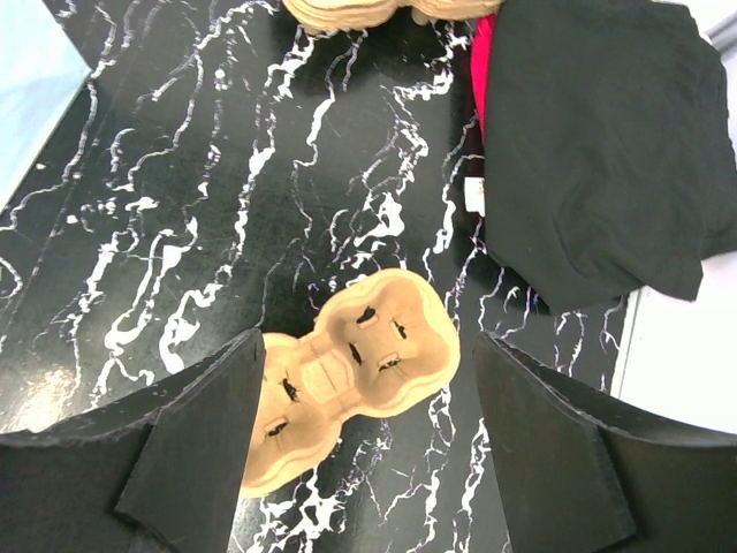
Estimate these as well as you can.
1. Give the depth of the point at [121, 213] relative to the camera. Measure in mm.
363 millimeters.
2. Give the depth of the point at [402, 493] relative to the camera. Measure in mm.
383 millimeters.
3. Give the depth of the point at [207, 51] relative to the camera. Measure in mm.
394 millimeters.
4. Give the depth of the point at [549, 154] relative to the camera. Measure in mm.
389 millimeters.
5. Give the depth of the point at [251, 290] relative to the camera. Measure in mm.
377 millimeters.
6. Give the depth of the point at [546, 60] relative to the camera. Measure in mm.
397 millimeters.
